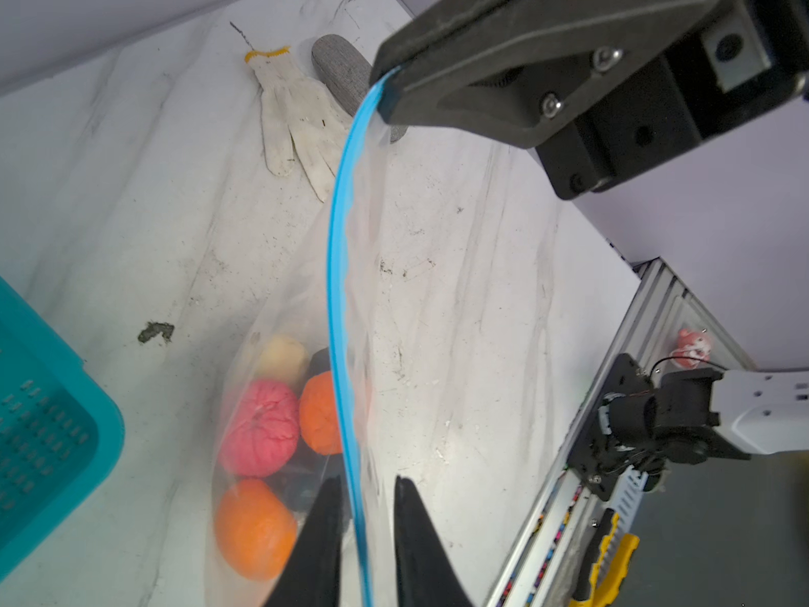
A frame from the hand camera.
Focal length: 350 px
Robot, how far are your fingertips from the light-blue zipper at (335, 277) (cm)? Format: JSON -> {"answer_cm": 6}
